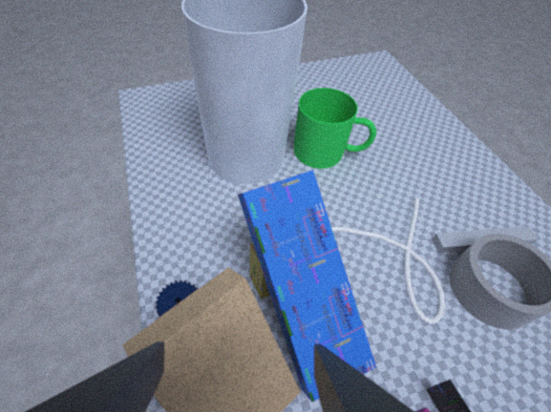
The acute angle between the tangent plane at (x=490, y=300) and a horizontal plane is 89 degrees.
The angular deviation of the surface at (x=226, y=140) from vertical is 2 degrees.
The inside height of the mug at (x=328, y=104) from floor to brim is 8.2 cm.
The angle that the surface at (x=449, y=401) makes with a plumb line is 0 degrees.
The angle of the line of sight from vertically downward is 37 degrees.
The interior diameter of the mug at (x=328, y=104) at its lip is 7.9 cm.
